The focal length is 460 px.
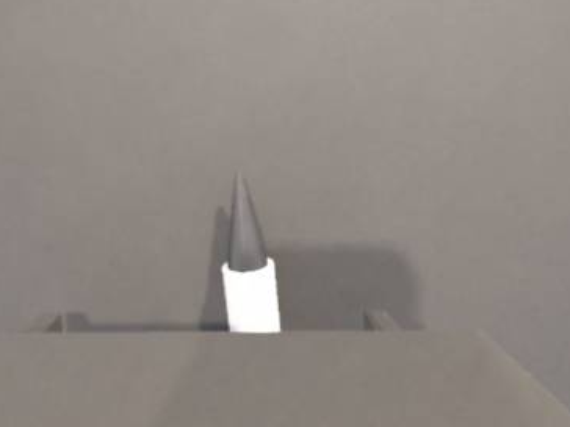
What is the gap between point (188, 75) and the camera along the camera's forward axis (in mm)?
135

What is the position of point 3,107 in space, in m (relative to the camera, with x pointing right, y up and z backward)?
(-0.089, 0.034, -0.134)

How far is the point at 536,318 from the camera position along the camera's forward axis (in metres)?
0.160

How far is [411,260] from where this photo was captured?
0.501 ft

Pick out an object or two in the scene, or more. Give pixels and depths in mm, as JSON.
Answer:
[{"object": "marker", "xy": [248, 271], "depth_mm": 136}]

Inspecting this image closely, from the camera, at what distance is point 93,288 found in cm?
15.0

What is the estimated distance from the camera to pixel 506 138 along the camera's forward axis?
14.5cm

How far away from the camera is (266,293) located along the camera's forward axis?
0.139m

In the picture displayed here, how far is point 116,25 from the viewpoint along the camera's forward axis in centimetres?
13.1

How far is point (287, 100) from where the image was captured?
13.9cm

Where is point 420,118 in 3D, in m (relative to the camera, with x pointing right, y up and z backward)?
(0.040, 0.029, -0.142)
